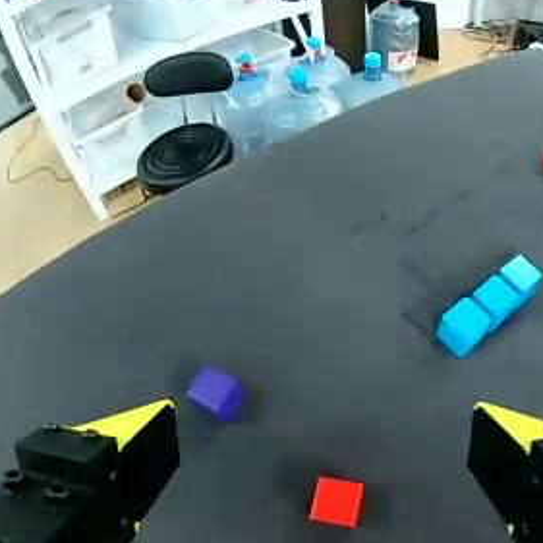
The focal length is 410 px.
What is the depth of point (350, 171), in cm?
46.0
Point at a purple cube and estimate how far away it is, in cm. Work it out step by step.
Position in the image: (217, 393)
Edge pixels: (194, 379), (241, 407)
Apparent size = sqrt((241 - 194)^2 + (407 - 379)^2) = 55 px
Actual size: about 4.0 cm
Depth = focal length * actual size / apparent size = 410 * 4.0 / 55 = 29.8 cm
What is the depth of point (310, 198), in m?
0.435
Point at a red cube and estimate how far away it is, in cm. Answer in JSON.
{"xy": [339, 499], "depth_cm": 22.7}
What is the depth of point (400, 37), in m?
1.795
